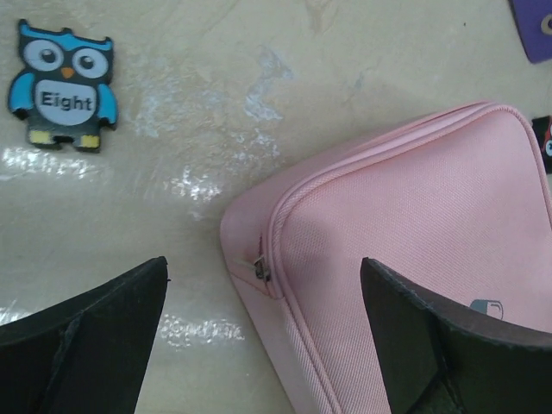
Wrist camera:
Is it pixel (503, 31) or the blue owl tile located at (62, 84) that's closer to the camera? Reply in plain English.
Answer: Closer: the blue owl tile located at (62, 84)
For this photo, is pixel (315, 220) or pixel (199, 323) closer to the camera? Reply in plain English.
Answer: Pixel (315, 220) is closest.
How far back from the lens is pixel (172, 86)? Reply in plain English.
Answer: Approximately 9.2 inches.
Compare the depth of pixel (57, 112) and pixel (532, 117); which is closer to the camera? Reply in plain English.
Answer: Pretty sure it's pixel (57, 112).
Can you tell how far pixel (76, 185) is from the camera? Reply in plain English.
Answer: I'd estimate 8.3 inches.
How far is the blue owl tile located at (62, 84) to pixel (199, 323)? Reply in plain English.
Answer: Around 6.9 inches.
